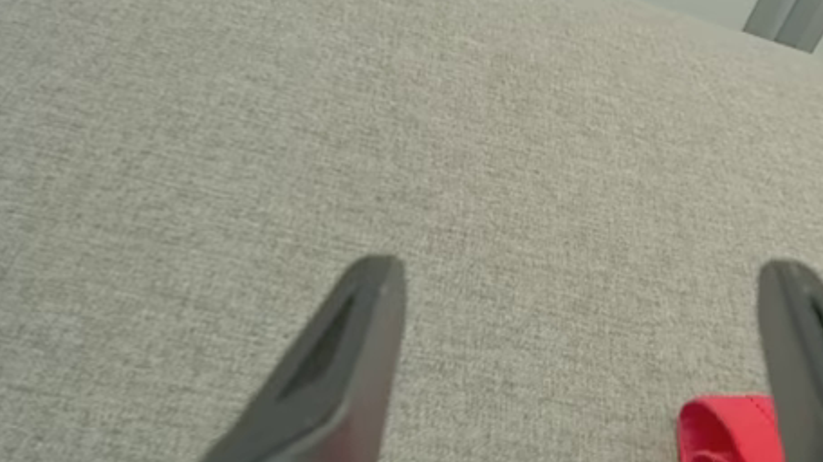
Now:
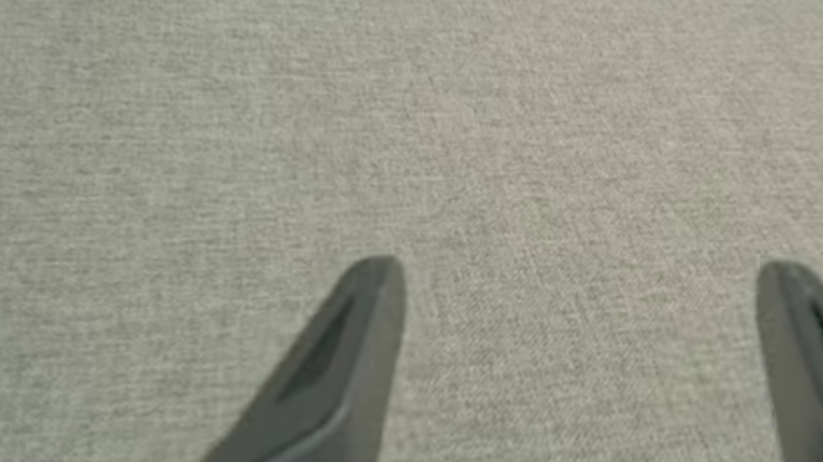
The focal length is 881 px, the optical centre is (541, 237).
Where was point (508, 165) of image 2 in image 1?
[773, 232]
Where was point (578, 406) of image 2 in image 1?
hidden
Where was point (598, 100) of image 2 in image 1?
out of view
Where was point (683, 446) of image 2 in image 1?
out of view
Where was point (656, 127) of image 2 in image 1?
out of view
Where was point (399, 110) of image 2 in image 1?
[702, 178]
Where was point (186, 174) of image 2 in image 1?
[573, 186]
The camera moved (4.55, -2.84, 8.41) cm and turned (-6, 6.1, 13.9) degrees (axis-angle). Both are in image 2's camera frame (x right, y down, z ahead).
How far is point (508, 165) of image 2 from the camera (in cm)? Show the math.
Match in image 1: (773, 232)
Lens distortion: small
Without the rotation = (773, 232) rotated by (6, -6.1, -13.9) degrees = (659, 97)
Parallax in x = 659 - 508 = 151 px
Pixels from centre = 659 - 541 = 118 px
Depth = (focal length · move right - pixels from centre · move ahead) / parallax = (881 · 4.55 - 118 · 8.41) / 151 = (4008.55 - 992.38) / 151 = 3016.17 / 151 = 20.0 cm
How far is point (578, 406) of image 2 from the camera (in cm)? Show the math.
Match in image 1: hidden, so can't triangulate
Estimated depth ≈ 15.3 cm
